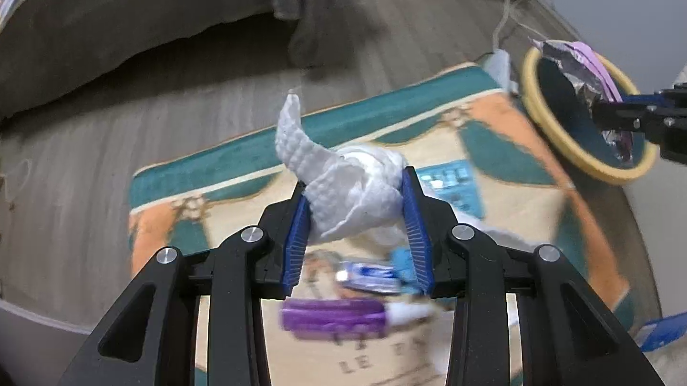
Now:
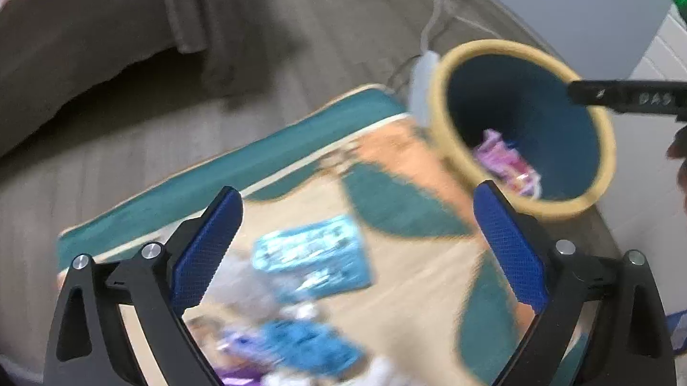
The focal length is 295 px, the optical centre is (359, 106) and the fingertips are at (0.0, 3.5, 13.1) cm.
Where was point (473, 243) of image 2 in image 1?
[558, 191]
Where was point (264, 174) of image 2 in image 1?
[390, 122]
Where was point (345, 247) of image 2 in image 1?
[465, 184]
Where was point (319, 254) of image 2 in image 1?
[442, 189]
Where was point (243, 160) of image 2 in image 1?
[359, 112]
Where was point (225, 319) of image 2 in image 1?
[344, 253]
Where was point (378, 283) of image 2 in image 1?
[490, 217]
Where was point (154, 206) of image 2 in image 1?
[270, 144]
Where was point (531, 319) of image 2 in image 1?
[605, 259]
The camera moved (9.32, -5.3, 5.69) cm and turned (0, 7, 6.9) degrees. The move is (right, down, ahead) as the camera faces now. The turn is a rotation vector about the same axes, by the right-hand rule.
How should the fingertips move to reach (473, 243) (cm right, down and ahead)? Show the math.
Match in image 1: (558, 191)
Lens distortion: significant, but it mostly cancels in the depth
Without the rotation = (558, 191) rotated by (0, -7, -6.9) degrees = (517, 164)
Disparity in y = 164 - 243 = -79 px
Pixels from centre = 164 - 106 = 58 px
Depth = (focal length · move down - pixels from centre · move ahead) / disparity = (295 · (-5.3) - 58 · 5.69) / (-79) = (-1563.5 - 330.02) / (-79) = -1893.52 / (-79) = 24.0 cm
Right of the camera ≈ 10.7 cm
Down from the camera ≈ 12.9 cm
From the fingertips = (right, down, depth) - fingertips = (10.7, 12.9, 24.0) - (0.0, 3.5, 13.1) = (10.7, 9.4, 10.9) cm
Is that point where the fingertips would close? no
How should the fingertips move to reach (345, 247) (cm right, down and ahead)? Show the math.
Match in image 1: (465, 184)
Lens distortion: too large to triangulate
Estimated depth ≈ 23.3 cm
Right of the camera ≈ -1.2 cm
Down from the camera ≈ 12.1 cm
From the fingertips = (right, down, depth) - fingertips = (-1.2, 12.1, 23.3) - (0.0, 3.5, 13.1) = (-1.2, 8.6, 10.2) cm
Is that point where the fingertips would close? no
